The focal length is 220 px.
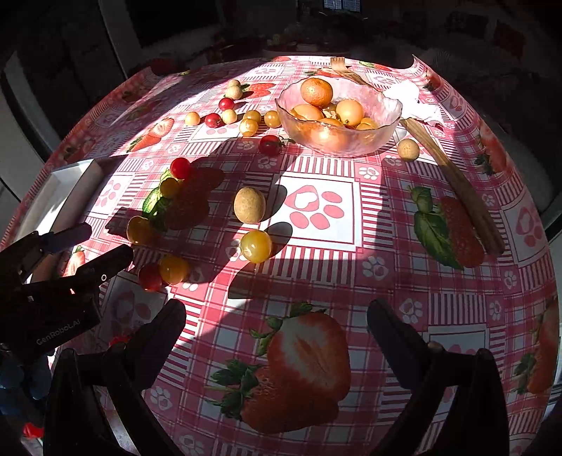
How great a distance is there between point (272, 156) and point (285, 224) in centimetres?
8.3

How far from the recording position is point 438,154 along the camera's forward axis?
0.182 meters

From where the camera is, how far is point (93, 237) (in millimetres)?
183

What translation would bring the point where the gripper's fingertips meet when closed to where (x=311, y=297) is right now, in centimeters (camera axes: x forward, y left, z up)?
(0.6, -2.2, -0.1)

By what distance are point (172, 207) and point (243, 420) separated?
0.601 ft

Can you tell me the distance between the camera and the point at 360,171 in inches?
7.29

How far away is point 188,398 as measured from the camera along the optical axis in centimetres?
10.6

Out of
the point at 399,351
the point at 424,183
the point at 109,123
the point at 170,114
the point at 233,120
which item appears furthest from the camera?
the point at 109,123

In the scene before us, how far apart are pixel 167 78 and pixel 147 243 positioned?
615 mm

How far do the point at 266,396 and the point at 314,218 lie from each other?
5.15 inches

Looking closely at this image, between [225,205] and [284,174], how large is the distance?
0.060 metres

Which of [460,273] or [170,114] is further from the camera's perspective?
[170,114]

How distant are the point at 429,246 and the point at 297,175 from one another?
0.130m

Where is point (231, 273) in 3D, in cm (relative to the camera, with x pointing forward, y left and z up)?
(14.9, 3.1, -2.4)

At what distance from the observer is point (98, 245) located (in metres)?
0.176

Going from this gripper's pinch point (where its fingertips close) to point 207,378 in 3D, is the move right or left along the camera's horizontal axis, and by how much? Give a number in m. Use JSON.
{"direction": "left", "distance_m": 0.045}

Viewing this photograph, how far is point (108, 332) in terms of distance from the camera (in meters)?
0.130

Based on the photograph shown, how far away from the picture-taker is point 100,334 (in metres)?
0.129

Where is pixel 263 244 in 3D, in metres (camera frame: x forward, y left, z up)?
(0.138, 0.007, -0.003)

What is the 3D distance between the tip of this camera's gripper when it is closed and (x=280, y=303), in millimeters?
8

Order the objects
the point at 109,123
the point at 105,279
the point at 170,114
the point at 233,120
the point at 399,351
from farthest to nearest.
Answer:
the point at 109,123
the point at 170,114
the point at 233,120
the point at 105,279
the point at 399,351

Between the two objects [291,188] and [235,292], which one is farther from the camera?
[291,188]

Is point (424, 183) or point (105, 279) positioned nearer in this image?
point (105, 279)

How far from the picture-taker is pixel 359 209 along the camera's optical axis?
6.45 inches

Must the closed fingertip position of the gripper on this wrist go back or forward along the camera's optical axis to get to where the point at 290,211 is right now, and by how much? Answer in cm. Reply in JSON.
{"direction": "forward", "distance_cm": 4.1}

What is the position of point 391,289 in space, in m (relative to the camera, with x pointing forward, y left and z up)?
(0.130, -0.079, -0.034)

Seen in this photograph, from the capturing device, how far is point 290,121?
0.165 meters
